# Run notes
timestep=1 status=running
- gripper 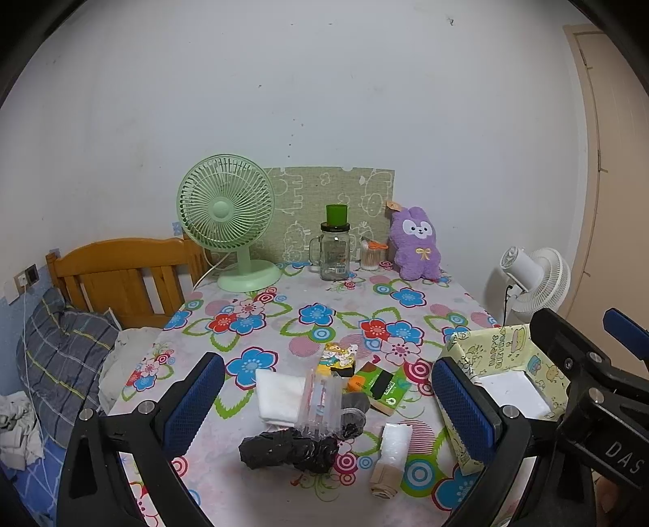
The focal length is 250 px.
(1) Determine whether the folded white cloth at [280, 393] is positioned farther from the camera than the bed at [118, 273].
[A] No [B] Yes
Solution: [A] No
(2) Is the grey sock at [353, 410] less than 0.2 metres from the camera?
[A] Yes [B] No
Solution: [B] No
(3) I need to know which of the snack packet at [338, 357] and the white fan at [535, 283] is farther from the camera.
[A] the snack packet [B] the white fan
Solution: [B] the white fan
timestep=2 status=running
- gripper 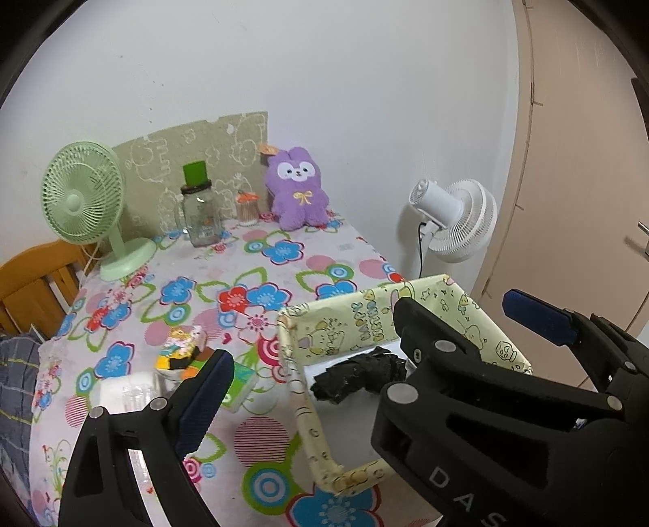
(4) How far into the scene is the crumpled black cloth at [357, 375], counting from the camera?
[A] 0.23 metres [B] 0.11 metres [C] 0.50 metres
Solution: [A] 0.23 metres
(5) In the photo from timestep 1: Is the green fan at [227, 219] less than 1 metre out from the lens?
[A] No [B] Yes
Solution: [B] Yes
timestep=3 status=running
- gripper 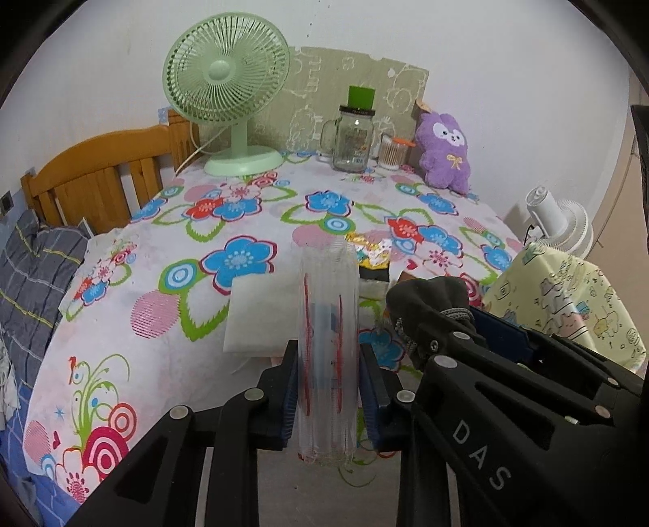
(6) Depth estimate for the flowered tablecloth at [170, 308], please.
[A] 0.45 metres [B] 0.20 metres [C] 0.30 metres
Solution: [B] 0.20 metres
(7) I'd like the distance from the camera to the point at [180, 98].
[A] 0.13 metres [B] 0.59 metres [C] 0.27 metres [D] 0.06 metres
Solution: [C] 0.27 metres
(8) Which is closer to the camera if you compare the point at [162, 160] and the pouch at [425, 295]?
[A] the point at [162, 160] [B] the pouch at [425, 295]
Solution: [B] the pouch at [425, 295]
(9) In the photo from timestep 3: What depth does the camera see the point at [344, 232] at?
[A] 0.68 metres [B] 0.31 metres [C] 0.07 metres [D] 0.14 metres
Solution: [B] 0.31 metres
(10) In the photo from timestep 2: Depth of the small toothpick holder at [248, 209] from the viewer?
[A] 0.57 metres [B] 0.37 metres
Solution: [A] 0.57 metres
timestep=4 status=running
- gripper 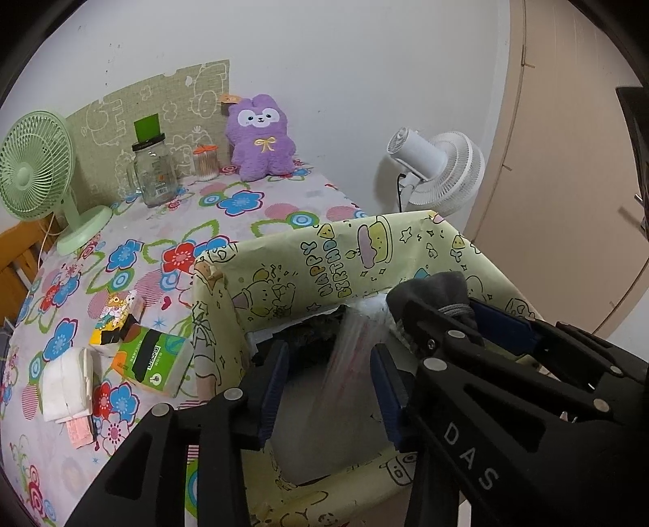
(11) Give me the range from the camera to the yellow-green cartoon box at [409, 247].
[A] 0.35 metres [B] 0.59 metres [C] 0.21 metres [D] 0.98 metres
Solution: [C] 0.21 metres
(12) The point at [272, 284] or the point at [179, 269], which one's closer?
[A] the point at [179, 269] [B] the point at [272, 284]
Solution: [B] the point at [272, 284]
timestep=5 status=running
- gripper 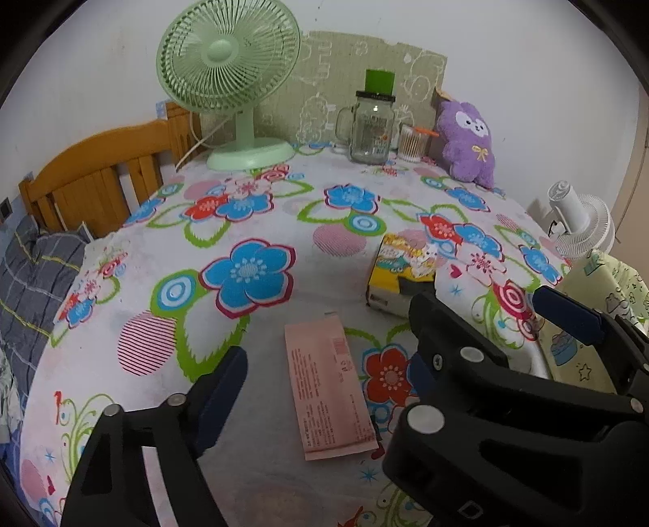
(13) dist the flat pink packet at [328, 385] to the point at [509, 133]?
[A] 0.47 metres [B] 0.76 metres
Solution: [B] 0.76 metres
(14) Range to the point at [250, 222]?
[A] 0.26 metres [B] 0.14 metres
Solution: [A] 0.26 metres
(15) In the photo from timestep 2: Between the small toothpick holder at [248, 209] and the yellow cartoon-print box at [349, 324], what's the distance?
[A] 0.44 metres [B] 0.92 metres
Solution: [A] 0.44 metres
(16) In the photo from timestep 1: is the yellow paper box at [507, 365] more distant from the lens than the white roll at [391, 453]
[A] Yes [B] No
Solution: [A] Yes
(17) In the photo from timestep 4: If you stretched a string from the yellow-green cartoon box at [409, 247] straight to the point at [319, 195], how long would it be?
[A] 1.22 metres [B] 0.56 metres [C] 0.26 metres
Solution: [C] 0.26 metres
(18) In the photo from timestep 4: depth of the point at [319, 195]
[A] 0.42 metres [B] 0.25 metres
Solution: [A] 0.42 metres
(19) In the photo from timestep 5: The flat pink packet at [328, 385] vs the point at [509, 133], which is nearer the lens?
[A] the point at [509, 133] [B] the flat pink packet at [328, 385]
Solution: [B] the flat pink packet at [328, 385]
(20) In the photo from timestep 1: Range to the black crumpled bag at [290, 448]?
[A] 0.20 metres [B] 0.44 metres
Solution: [A] 0.20 metres
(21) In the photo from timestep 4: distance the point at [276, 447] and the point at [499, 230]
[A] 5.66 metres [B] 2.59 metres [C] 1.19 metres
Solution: [C] 1.19 metres
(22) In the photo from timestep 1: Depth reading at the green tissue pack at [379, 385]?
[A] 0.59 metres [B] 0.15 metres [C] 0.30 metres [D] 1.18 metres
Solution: [C] 0.30 metres
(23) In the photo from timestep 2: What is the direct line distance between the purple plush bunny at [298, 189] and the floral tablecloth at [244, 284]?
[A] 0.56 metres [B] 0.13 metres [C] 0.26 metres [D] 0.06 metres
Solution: [C] 0.26 metres
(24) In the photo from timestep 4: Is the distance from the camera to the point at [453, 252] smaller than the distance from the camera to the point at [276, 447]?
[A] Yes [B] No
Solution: [B] No
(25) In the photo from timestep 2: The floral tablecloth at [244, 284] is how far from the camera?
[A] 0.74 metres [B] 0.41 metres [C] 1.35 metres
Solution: [B] 0.41 metres
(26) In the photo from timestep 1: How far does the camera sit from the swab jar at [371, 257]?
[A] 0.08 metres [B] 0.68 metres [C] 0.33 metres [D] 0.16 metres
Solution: [B] 0.68 metres
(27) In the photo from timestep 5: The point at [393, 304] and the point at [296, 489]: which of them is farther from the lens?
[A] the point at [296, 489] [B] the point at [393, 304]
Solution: [B] the point at [393, 304]
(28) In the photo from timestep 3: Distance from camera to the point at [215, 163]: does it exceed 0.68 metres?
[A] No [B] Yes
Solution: [A] No
